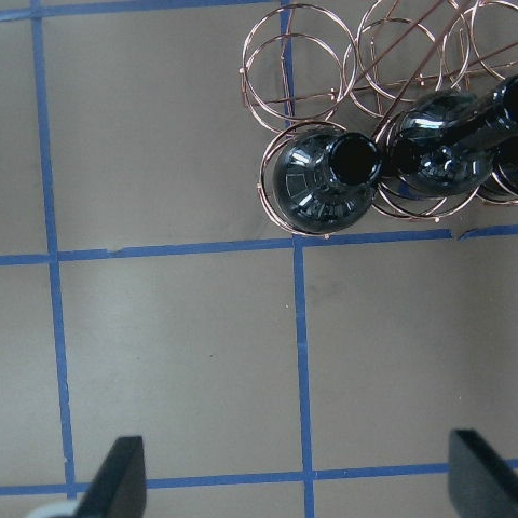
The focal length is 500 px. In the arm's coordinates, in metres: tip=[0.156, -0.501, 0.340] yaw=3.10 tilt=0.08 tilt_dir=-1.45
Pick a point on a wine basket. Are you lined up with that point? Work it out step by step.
Wine basket: at (372, 75)
Spot straight below the gripper: (273, 310)
Gap right in the picture ≈ 0.100 m
Gap up in the picture ≈ 0.231 m
Picture right, in the arm's axes = (cos(yaw), sin(yaw)) = (cos(3.10), sin(3.10)) = (-0.999, 0.042)
Picture up, in the arm's axes = (-sin(yaw), cos(yaw)) = (-0.042, -0.999)
Move = gap right × picture right + gap up × picture up = 0.100 × (-0.999, 0.042) + 0.231 × (-0.042, -0.999) = (-0.110, -0.227) m
Target = tip + move = (0.156, -0.501) + (-0.110, -0.227) = (0.046, -0.728) m
Length of the move = √((-0.110)² + (-0.227)²) = 0.252 m
Lined up (within 0.02 m)? 0.252 ≥ 0.02, so no
